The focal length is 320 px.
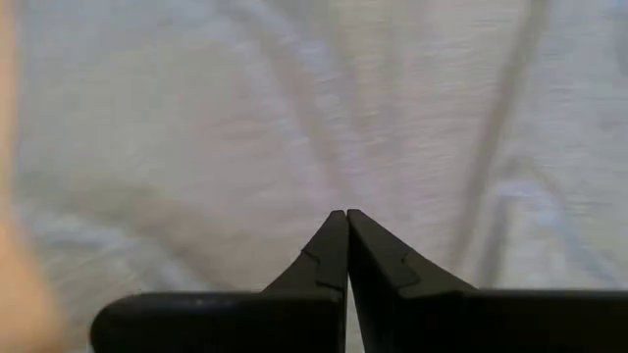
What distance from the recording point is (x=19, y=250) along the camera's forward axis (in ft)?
0.590

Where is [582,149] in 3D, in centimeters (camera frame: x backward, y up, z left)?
(-26.1, 2.3, -22.4)

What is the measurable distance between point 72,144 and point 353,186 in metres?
0.183

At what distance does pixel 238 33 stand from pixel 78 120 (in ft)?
0.403

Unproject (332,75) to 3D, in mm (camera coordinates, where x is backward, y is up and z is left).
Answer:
(-239, 77, -14)

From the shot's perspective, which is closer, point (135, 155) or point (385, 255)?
point (385, 255)

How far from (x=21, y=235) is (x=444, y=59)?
31.6 centimetres

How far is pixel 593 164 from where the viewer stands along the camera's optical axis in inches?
10.17

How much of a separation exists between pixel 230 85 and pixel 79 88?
96 millimetres

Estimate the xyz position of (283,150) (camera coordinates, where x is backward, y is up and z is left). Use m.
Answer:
(-0.219, 0.019, 0.021)

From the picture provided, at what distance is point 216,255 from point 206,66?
13.2cm

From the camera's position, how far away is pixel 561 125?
263 millimetres

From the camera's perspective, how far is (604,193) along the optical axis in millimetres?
253

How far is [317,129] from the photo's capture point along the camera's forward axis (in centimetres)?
22.7

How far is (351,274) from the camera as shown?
0.298ft

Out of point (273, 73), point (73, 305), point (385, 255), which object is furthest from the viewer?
point (273, 73)

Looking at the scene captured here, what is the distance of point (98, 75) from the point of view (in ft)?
0.690

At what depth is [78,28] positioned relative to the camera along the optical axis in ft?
0.710

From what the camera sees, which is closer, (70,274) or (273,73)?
(70,274)

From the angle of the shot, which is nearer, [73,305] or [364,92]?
[73,305]

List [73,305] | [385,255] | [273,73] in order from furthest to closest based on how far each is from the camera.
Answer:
[273,73] > [73,305] > [385,255]

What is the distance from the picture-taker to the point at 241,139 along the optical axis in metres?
0.216

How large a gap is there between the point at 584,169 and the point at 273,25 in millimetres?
275
